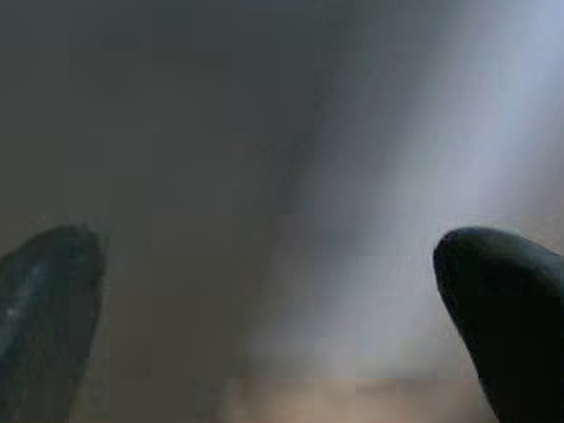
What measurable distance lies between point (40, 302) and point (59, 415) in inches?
0.83

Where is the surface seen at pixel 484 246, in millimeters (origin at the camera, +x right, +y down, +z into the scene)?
(33, 6, 90)

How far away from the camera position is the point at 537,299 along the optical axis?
76 millimetres

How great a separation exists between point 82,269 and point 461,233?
0.219 ft

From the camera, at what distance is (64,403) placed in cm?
8.1

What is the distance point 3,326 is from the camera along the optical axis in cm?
6.3

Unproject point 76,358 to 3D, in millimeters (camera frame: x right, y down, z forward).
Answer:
(-34, 25, 86)

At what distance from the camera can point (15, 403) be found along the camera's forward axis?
0.204 feet

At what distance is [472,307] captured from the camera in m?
0.09

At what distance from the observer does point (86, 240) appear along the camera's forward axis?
8.8 centimetres

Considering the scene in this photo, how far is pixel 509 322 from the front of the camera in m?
0.08

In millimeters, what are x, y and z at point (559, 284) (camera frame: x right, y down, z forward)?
(37, 10, 73)

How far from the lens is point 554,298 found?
73 mm

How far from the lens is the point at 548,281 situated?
7.4 centimetres
